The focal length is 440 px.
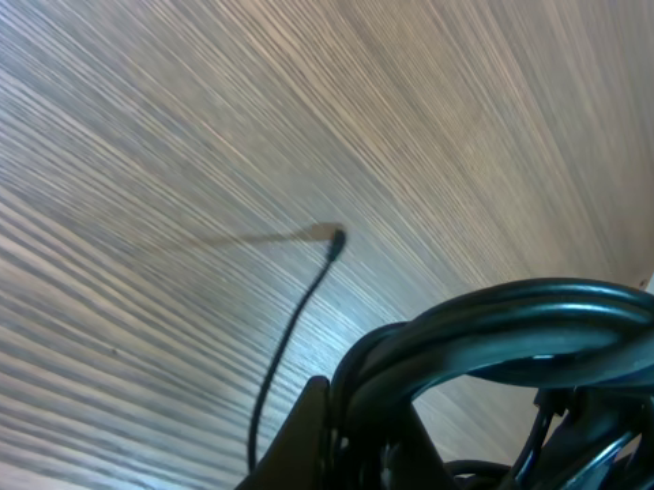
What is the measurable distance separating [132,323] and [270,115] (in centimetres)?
12.2

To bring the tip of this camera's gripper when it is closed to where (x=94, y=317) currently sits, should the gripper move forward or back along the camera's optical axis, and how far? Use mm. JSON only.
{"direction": "forward", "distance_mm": 109}

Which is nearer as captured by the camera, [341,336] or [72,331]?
[72,331]

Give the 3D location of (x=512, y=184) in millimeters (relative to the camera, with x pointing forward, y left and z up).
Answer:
(352, -153, 50)

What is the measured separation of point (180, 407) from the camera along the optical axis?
234 millimetres

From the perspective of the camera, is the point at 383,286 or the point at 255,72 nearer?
the point at 255,72

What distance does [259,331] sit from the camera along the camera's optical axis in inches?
9.87

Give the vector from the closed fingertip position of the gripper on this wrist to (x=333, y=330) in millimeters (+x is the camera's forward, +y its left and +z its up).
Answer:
(184, 1, -20)

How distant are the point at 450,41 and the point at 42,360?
289 millimetres

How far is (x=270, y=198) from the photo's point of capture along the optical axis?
23.9 cm

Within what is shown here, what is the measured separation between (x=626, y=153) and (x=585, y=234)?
10.7 centimetres

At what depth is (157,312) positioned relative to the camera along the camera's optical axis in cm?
21.9

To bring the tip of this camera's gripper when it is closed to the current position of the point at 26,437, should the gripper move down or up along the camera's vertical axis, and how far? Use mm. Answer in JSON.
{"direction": "down", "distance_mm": 50}

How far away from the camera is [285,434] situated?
6.8 centimetres

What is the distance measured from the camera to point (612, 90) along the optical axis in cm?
41.1

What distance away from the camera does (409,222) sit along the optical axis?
11.71 inches

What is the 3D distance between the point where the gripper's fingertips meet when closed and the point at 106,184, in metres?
0.155

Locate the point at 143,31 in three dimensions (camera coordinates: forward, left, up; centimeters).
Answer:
(19.3, 7.8, 9.1)

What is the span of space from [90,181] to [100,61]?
4.9cm

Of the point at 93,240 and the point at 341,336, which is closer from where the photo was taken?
the point at 93,240

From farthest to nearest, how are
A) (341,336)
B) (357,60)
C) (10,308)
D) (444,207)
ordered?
(444,207), (341,336), (357,60), (10,308)

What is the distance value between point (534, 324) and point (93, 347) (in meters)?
0.194

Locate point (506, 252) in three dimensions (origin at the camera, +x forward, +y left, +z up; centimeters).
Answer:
(36.4, -15.2, -0.6)

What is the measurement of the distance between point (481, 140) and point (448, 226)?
0.226ft

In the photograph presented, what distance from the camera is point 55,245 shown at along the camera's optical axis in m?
0.191

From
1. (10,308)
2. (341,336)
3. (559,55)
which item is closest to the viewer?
(10,308)

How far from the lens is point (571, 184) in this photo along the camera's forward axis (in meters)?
0.401
